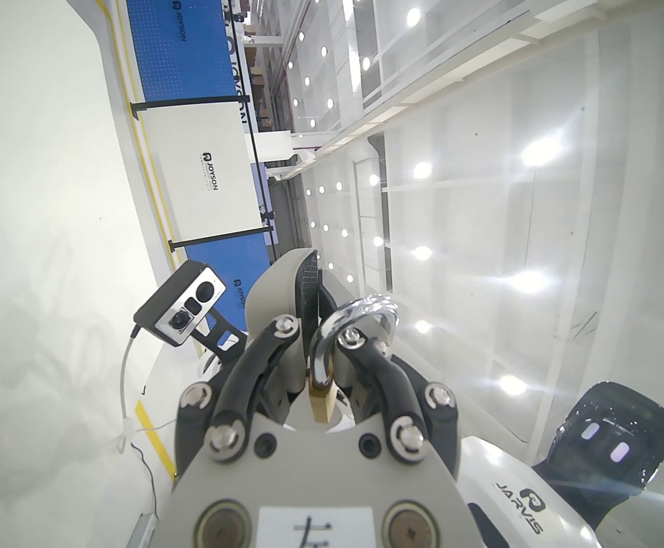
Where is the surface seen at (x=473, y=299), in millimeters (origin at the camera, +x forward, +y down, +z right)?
(4928, 523, 3051)

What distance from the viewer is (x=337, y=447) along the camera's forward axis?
0.197ft

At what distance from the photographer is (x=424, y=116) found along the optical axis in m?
4.98

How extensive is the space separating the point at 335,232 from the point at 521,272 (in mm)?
5016

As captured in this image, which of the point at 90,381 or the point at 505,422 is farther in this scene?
the point at 505,422

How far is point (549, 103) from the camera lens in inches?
133.06

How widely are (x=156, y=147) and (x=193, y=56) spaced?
0.97 meters

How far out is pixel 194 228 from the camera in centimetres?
280.0

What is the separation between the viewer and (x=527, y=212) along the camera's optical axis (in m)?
3.94

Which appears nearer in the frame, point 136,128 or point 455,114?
point 136,128

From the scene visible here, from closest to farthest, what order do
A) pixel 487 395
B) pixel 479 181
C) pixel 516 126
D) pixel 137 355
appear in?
pixel 137 355, pixel 516 126, pixel 479 181, pixel 487 395

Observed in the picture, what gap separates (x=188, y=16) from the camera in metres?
2.20

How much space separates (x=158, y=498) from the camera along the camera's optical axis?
141.8 centimetres

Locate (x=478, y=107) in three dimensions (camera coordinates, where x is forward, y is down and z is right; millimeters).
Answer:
(4103, -2888, 2703)

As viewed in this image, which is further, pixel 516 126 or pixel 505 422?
pixel 505 422

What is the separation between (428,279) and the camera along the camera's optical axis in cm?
574.2

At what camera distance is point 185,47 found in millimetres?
2282

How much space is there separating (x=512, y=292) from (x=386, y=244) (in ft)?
9.83

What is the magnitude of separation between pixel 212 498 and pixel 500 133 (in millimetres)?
5442

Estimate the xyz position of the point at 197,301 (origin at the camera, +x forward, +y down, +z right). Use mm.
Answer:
(208, 24, -106)

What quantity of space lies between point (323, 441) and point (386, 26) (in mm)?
6613

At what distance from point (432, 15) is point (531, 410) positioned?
7160 mm

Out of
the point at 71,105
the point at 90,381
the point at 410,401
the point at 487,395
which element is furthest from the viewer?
the point at 487,395
